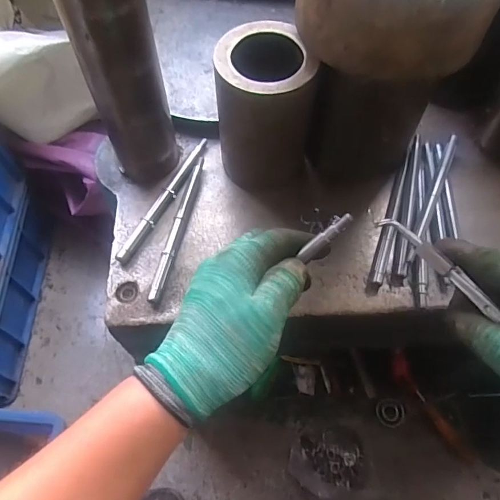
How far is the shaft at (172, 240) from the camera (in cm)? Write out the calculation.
Edge pixels: (203, 158), (151, 303)
Real size ≈ 15.2 cm
Size in pixels = sqrt((203 - 151)^2 + (303 - 158)^2) = 154 px
Focal length ≈ 440 px
Distance from the camera = focal length * real size / size in pixels = 440 * 15.2 / 154 = 43.4 cm
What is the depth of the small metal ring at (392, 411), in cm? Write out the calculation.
Edge pixels: (375, 412), (405, 412)
Real size ≈ 5.3 cm
Size in pixels = 405 - 375 = 30 px
Distance from the camera = focal length * real size / size in pixels = 440 * 5.3 / 30 = 77.7 cm
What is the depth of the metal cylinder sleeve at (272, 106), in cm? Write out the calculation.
Edge pixels: (262, 20), (275, 187)
Real size ≈ 15.9 cm
Size in pixels = sqrt((275 - 262)^2 + (187 - 20)^2) = 168 px
Distance from the camera = focal length * real size / size in pixels = 440 * 15.9 / 168 = 41.6 cm
